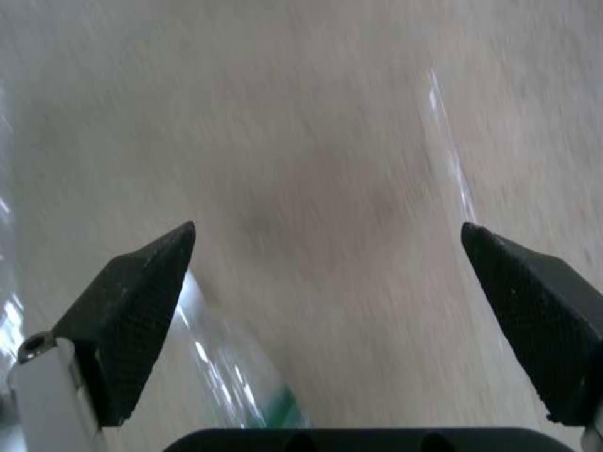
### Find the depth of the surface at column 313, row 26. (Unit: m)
Depth: 0.324 m.

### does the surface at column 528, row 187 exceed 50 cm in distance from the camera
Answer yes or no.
no

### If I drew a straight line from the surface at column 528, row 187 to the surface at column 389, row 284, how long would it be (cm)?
My estimate is 21.5 cm.

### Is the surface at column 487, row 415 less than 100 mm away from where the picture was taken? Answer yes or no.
no

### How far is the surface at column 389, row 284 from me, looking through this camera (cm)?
Close to 28.6 cm.

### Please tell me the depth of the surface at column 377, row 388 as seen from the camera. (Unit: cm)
26.2 cm, roughly.

